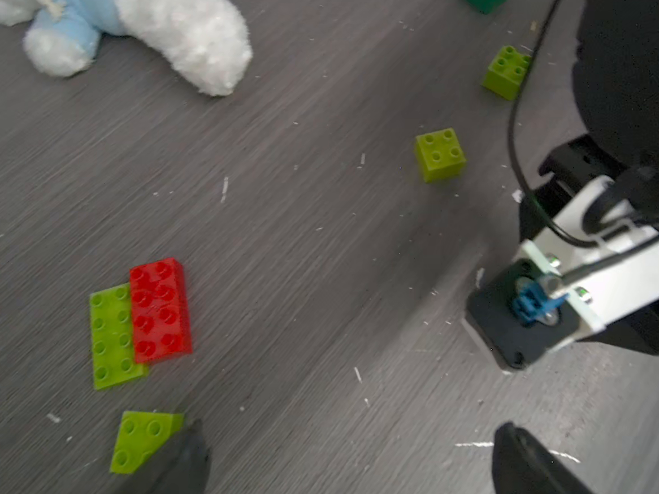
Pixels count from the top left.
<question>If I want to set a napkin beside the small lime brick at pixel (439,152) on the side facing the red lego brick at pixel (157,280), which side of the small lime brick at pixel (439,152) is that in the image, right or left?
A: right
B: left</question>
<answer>B</answer>
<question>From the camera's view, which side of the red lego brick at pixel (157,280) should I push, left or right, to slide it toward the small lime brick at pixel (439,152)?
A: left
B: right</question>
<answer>A</answer>
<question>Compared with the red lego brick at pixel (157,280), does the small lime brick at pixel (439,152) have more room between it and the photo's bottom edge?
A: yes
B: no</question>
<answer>A</answer>
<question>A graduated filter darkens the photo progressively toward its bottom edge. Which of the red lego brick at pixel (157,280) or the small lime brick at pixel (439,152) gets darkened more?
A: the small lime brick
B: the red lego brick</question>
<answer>B</answer>
